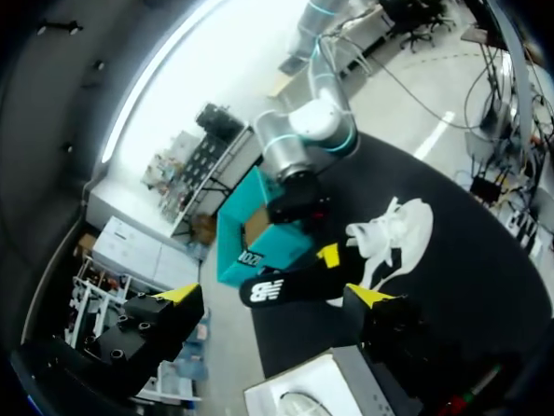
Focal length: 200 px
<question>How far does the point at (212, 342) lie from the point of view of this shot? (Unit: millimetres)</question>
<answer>1893 millimetres.</answer>
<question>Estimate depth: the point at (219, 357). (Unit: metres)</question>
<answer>1.669 metres.</answer>
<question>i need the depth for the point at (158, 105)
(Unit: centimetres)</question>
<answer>239.6 centimetres.</answer>
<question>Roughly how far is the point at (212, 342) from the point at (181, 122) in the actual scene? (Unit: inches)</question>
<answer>125.0 inches.</answer>
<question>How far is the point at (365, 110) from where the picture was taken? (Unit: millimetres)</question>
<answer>1959 millimetres.</answer>
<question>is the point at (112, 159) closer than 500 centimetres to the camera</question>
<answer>Yes.</answer>
